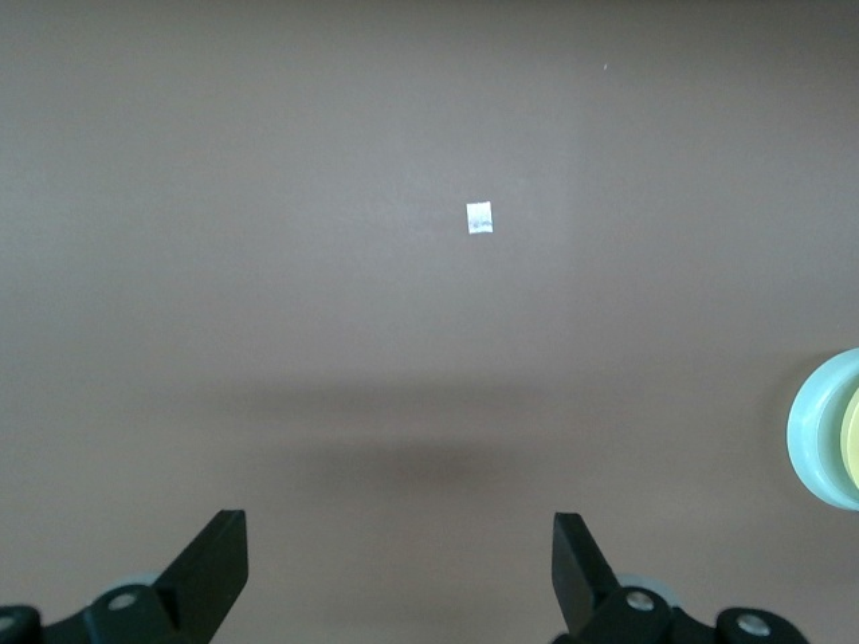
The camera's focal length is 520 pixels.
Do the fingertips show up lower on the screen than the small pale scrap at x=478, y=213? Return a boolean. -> true
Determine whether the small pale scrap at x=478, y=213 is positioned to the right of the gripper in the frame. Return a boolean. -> true
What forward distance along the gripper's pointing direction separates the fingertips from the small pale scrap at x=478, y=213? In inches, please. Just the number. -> 14.6
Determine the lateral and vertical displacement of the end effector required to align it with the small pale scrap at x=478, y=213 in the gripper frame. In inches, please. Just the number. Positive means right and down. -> 2.1, -5.7
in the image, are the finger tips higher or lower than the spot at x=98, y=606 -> higher
